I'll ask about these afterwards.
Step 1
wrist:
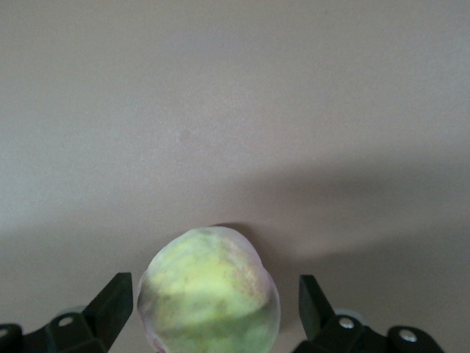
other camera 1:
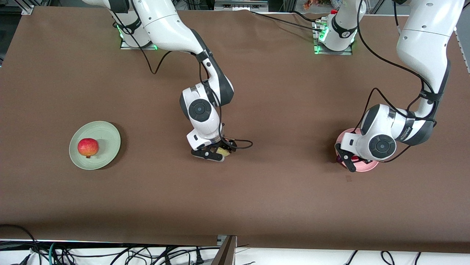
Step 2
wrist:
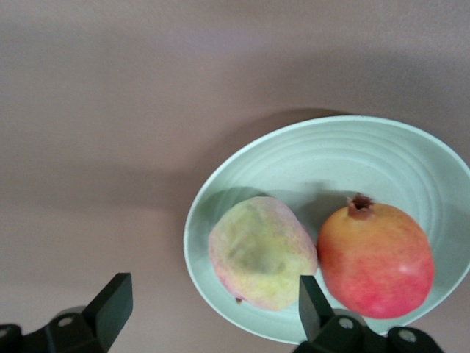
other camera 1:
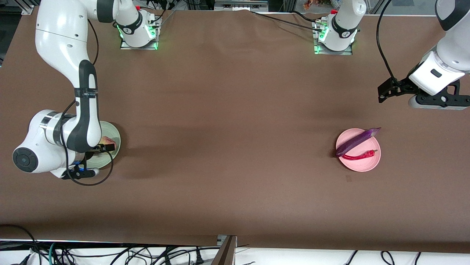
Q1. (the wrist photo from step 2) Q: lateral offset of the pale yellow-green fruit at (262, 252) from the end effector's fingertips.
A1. right: 2.7 centimeters

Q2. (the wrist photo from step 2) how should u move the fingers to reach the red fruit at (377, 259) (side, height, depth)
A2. right: 9.8 centimeters, up: 0.7 centimeters, forward: 1.2 centimeters

